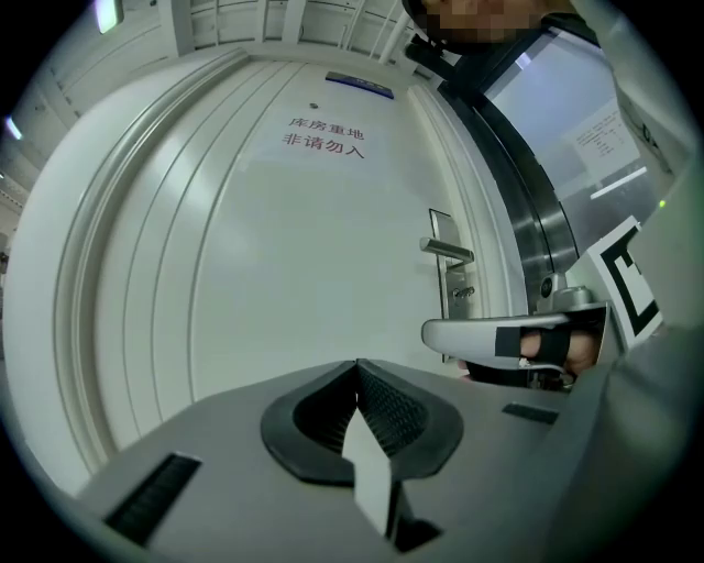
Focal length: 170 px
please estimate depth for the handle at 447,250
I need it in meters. 0.251
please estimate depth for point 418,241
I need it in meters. 0.320
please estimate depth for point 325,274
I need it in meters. 0.254
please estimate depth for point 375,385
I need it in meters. 0.083
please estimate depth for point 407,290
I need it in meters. 0.290
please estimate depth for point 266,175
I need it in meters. 0.256
